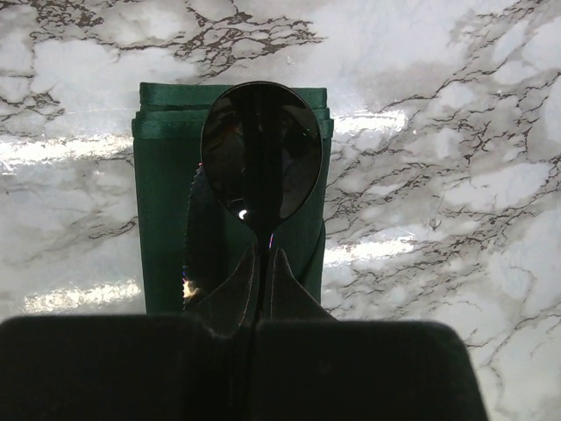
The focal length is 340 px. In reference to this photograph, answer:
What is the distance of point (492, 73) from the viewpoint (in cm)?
19.1

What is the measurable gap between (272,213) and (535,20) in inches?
7.62

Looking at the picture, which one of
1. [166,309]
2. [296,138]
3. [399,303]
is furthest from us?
[399,303]

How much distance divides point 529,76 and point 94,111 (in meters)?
0.234

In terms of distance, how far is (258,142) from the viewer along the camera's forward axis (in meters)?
0.116

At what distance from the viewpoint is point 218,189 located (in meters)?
0.120

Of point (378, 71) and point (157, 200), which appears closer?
point (157, 200)

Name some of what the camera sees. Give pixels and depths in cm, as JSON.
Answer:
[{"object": "dark serrated blade", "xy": [195, 228], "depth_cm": 14.8}]

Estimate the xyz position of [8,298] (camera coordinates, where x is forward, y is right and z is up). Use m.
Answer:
(0.155, -0.125, -0.038)

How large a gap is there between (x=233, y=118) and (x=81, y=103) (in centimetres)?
8.2

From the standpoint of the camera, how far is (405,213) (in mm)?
193

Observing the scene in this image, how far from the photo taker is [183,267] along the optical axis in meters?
0.152

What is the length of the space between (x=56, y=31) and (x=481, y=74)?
211 millimetres

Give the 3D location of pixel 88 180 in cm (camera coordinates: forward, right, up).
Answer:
(15.4, -8.8, 1.6)

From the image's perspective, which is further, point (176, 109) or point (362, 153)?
point (362, 153)

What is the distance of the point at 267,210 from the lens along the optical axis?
0.124 metres

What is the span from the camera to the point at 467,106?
19.1 cm

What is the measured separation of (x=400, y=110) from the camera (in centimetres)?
18.2
